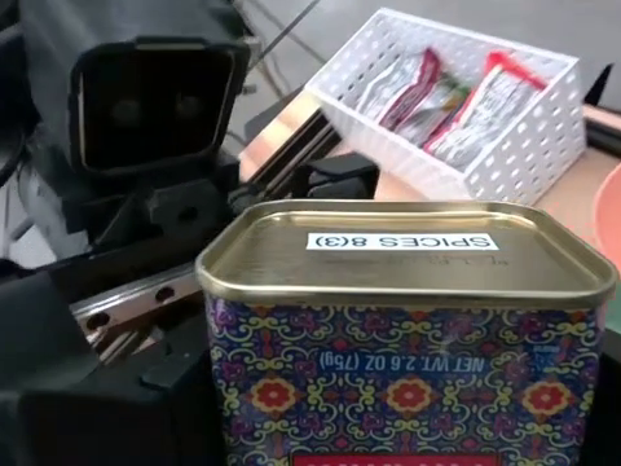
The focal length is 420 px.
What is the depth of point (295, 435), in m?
0.068
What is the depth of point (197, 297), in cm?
14.9
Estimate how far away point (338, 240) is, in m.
0.083
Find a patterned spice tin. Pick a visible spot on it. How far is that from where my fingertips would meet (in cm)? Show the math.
Where the fingertips would meet: pixel (388, 307), depth ≈ 10.9 cm
Patterned spice tin: pixel (405, 338), depth ≈ 6.3 cm
Forward = object depth - fingertip depth = 6.3 - 10.9 = -4.6 cm
Right of the fingertips ≈ -0.2 cm
Down from the fingertips ≈ -0.3 cm
Straight-line distance = √(forward² + right² + down²) = √((-4.6)² + (-0.2)² + (-0.3)²) = 4.6 cm
